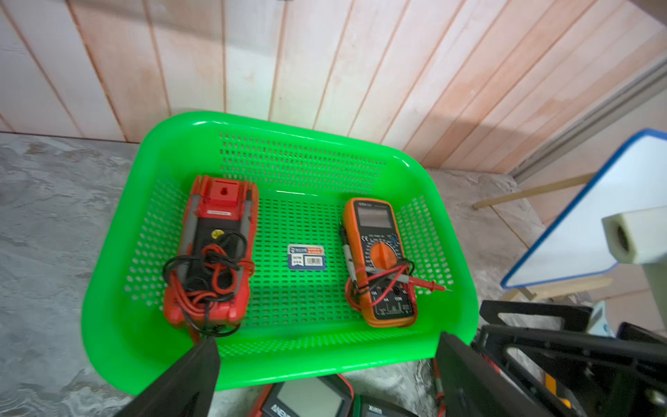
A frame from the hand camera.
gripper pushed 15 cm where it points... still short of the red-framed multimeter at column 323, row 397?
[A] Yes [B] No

[B]

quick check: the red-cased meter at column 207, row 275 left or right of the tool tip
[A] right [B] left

[B]

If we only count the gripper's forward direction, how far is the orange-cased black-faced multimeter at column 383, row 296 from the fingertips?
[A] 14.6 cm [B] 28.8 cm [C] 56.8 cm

[A]

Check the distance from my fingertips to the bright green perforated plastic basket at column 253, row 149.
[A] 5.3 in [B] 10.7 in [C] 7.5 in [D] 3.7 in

[B]

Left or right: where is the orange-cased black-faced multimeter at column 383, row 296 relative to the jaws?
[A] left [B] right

[B]

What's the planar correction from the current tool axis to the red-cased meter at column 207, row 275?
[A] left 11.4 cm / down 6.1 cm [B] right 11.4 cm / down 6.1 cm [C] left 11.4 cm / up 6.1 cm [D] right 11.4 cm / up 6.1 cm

[A]

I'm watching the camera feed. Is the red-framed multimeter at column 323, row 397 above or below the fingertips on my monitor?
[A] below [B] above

[A]

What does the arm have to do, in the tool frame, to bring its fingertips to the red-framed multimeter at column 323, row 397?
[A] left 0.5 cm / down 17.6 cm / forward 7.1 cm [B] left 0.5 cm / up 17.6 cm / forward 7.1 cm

[A]

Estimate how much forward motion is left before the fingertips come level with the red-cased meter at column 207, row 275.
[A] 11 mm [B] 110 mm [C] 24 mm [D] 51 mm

[B]

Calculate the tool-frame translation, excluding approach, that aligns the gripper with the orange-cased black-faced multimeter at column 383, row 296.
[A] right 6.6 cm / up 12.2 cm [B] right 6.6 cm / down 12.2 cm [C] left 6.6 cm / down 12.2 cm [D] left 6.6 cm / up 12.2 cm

[B]

